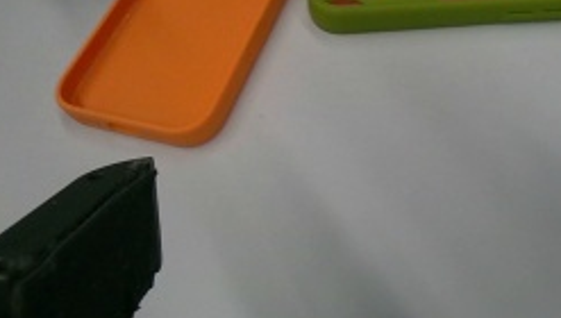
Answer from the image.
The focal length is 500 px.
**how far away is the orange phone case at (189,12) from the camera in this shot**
About 24.1cm.

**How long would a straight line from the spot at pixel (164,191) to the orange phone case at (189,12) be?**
About 9.4cm.

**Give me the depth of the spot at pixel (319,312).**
About 16.1cm.

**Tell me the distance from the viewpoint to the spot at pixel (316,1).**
About 21.3cm.

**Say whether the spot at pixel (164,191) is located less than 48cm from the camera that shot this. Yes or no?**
Yes.

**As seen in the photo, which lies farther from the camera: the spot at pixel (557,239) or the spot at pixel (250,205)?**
The spot at pixel (250,205).

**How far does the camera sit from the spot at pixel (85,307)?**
About 7.0cm.

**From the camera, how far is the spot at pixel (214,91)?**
About 21.3cm.

